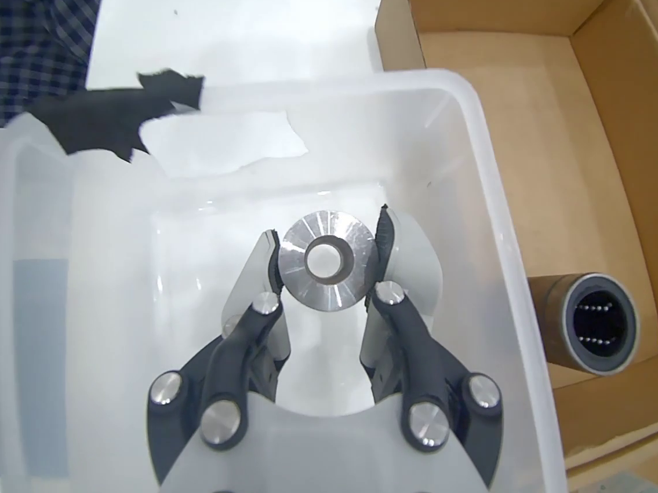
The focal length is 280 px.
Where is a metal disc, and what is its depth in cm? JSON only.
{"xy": [355, 263], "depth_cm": 11.0}
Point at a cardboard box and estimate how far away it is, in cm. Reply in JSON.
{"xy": [600, 112], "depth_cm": 23.7}
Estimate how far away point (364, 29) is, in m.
0.23
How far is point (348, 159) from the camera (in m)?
0.17
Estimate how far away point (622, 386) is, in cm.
17.0
